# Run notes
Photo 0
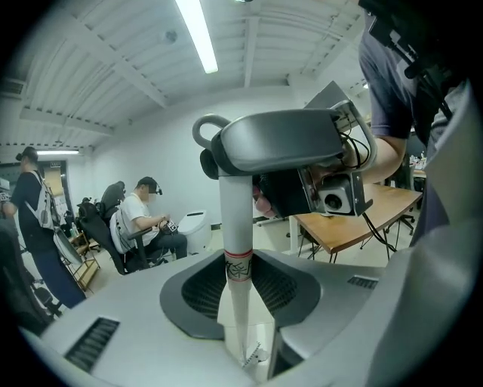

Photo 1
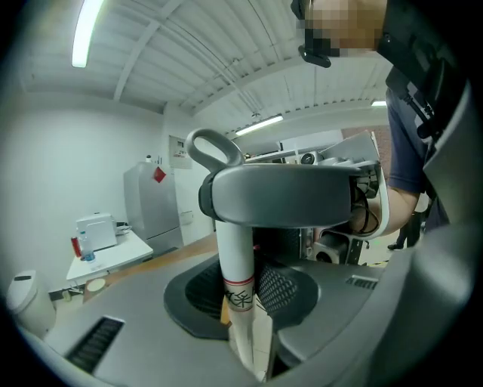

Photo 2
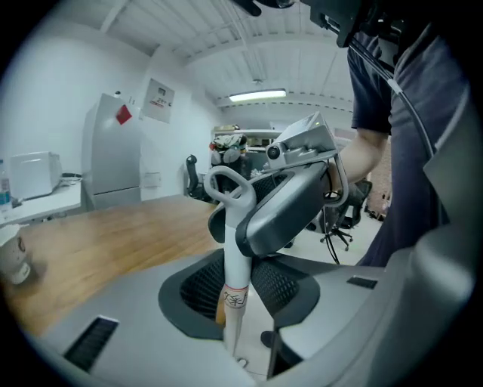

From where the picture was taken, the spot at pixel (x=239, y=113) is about 10.7 feet away.
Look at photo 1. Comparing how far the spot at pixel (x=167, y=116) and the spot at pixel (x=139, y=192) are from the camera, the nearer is the spot at pixel (x=139, y=192).
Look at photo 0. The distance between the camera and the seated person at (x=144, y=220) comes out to 2.6 feet.
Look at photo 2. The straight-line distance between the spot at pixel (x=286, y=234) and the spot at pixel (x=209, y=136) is 10.7 feet.
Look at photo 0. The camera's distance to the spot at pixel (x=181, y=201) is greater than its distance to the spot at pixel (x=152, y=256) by 4.3 feet.
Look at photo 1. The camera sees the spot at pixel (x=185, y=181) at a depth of 6.7 feet.
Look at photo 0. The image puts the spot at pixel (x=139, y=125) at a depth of 6.3 feet.
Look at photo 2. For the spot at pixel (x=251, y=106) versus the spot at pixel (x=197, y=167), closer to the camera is the spot at pixel (x=197, y=167).
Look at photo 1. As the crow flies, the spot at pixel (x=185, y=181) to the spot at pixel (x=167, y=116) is 4.3 feet.
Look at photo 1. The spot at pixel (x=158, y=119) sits 5.6 feet from the camera.
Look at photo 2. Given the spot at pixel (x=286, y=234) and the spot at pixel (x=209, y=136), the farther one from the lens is the spot at pixel (x=209, y=136).
